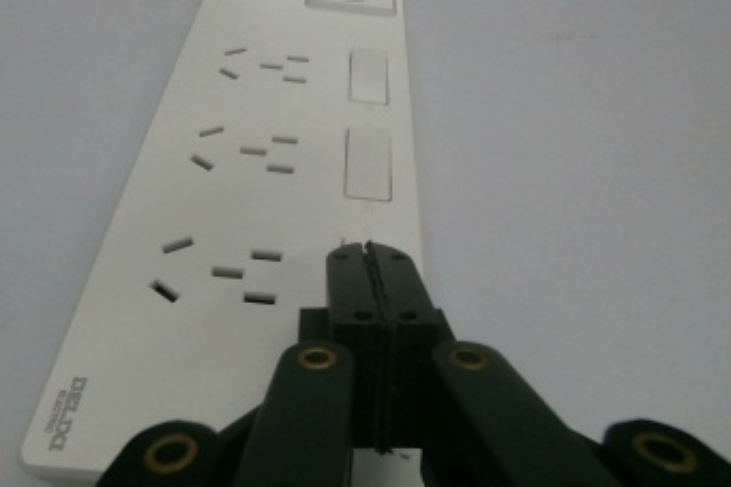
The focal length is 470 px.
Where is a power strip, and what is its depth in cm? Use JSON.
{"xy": [217, 226], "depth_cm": 12.7}
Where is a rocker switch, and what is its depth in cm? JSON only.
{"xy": [369, 164], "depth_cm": 14.5}
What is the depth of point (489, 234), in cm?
16.5
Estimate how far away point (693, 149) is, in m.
0.201
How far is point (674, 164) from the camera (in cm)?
19.4
